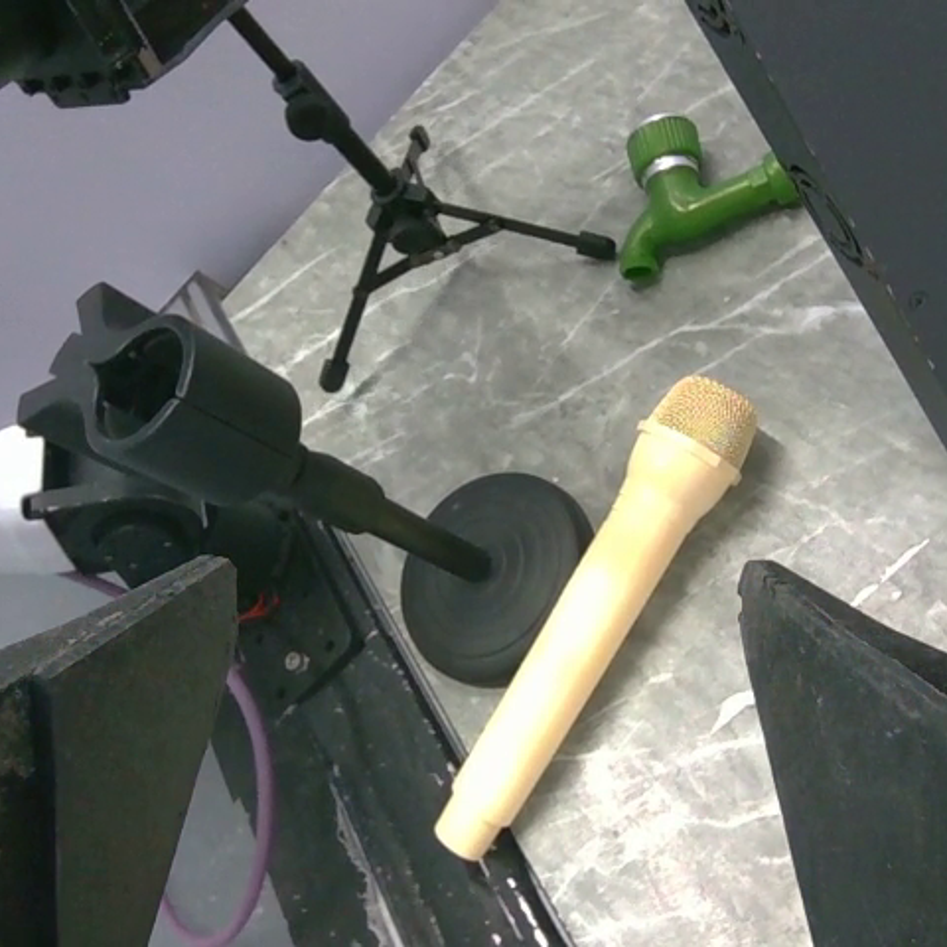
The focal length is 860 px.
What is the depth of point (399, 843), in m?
0.410
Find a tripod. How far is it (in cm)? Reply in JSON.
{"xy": [405, 212], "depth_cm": 49.2}
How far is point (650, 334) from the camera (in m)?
0.449
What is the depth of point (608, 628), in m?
0.368
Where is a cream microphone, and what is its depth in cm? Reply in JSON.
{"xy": [701, 425], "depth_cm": 36.0}
